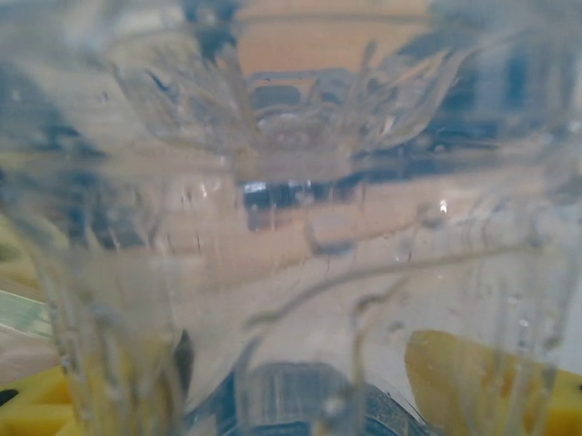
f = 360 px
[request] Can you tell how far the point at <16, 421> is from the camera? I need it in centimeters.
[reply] Maybe 5.7 cm.
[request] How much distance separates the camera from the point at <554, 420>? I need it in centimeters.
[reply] It's about 5.8 cm away.
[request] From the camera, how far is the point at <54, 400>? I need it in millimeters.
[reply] It's about 63 mm away.
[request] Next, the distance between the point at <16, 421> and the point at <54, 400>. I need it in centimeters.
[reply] It's about 0.6 cm.
